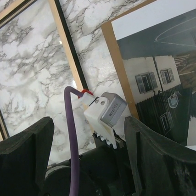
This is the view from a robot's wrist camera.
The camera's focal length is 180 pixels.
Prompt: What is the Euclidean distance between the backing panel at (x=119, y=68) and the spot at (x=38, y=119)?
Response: 260mm

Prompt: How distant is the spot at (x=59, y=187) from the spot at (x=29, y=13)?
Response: 416mm

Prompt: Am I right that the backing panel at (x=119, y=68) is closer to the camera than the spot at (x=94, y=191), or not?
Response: no

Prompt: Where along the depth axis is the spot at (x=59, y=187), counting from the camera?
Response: 166mm

